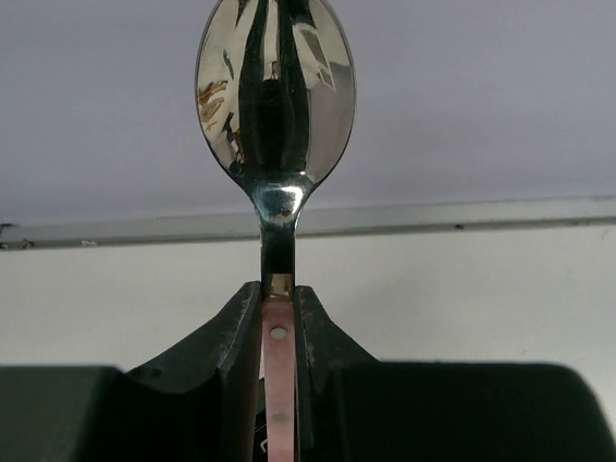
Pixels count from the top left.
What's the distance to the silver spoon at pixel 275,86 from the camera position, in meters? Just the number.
0.112

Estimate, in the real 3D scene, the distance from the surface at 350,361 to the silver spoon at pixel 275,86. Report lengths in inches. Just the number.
2.8

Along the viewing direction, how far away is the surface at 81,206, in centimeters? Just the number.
43.4

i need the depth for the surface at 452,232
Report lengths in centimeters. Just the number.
38.4

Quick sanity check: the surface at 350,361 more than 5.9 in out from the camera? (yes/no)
No.

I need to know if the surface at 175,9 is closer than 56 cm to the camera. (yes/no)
Yes.

